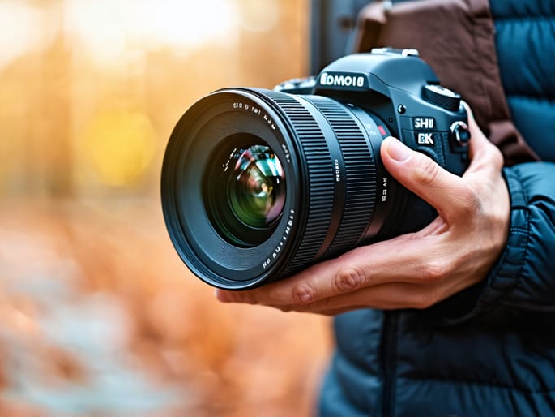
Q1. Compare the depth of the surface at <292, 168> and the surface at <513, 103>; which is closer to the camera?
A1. the surface at <292, 168>

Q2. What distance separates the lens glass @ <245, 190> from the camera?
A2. 21.2 inches

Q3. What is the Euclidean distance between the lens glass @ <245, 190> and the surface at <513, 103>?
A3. 5.8 inches

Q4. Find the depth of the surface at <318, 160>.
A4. 19.4 inches

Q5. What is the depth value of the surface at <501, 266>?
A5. 20.6 inches

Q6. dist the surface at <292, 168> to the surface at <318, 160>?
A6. 0.5 inches

